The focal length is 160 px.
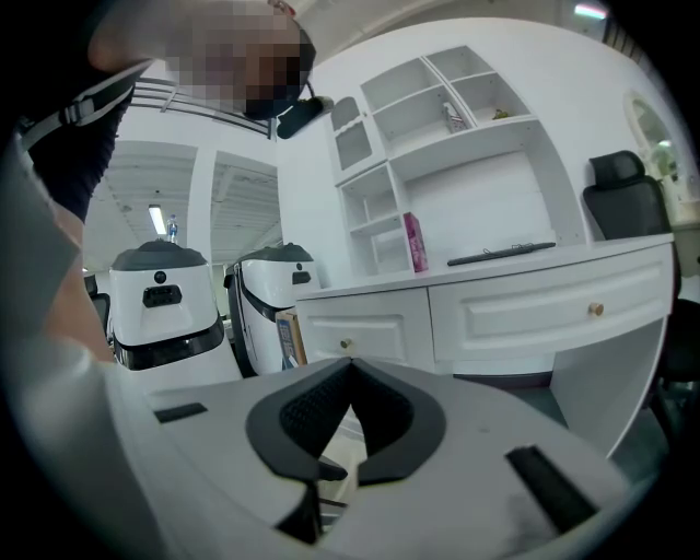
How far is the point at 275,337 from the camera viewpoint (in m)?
0.873

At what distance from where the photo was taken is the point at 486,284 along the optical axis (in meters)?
0.222

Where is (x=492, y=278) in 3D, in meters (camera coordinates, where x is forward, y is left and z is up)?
(0.215, -0.228, -0.006)

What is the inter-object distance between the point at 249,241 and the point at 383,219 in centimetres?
575.4

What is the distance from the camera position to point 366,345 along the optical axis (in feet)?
1.188

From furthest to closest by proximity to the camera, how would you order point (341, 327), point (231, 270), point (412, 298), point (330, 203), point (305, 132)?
point (305, 132)
point (330, 203)
point (231, 270)
point (341, 327)
point (412, 298)

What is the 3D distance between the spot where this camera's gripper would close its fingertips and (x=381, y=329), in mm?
252

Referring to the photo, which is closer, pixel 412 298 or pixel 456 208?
pixel 412 298

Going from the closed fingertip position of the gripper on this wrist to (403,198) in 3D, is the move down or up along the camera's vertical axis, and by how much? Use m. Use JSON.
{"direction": "up", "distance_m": 0.412}

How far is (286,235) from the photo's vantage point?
1787 mm

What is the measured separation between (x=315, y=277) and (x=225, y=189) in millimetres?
2272

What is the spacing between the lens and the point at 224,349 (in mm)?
666

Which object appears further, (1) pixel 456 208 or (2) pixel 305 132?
(2) pixel 305 132

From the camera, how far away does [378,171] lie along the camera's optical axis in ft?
2.287

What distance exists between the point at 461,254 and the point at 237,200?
3621 mm

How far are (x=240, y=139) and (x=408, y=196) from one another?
214.1 cm

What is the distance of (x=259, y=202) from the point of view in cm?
301.9

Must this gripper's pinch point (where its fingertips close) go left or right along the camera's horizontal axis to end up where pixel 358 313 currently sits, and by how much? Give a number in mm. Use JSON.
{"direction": "right", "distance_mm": 26}

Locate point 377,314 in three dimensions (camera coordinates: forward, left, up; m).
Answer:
(0.340, -0.059, -0.084)

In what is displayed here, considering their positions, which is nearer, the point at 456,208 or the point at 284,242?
the point at 456,208

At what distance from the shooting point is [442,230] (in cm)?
81.2

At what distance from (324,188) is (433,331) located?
140.8 cm

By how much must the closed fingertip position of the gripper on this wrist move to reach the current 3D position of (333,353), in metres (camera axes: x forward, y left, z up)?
(0.320, 0.040, -0.165)

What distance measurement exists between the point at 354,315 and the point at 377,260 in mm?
719

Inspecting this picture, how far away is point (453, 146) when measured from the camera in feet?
1.768

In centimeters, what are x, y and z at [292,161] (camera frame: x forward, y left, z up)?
(161.4, 65.8, 130.4)

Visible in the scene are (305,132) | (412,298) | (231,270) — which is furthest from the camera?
(305,132)
